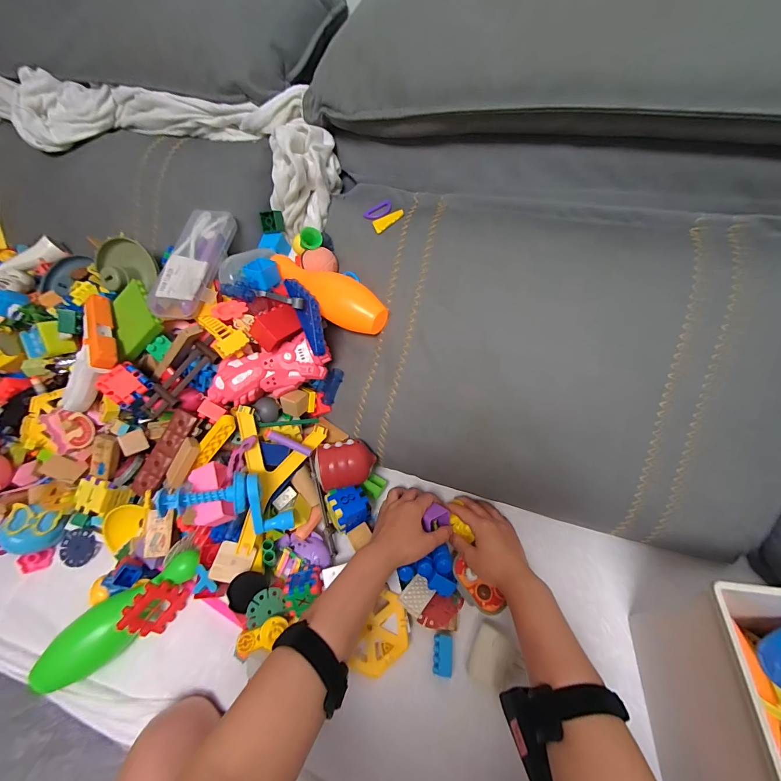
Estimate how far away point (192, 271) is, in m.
0.48
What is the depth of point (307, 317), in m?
0.47
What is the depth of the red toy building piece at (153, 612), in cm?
43.9
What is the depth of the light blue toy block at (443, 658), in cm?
41.3
